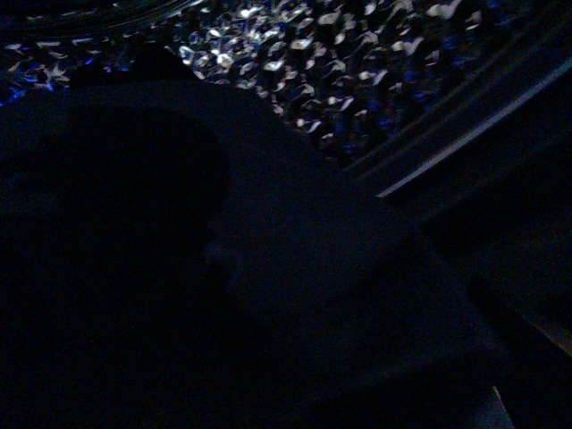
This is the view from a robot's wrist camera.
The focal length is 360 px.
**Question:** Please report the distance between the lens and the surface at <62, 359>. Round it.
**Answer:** 7 centimeters

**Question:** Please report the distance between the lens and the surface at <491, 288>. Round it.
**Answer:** 9 centimeters

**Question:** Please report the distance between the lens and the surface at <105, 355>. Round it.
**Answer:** 7 centimeters

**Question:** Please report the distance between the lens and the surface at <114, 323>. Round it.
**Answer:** 8 centimeters

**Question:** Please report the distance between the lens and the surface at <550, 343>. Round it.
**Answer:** 7 centimeters

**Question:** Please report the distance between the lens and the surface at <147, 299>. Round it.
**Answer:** 9 centimeters

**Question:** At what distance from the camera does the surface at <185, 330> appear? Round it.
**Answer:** 10 centimeters

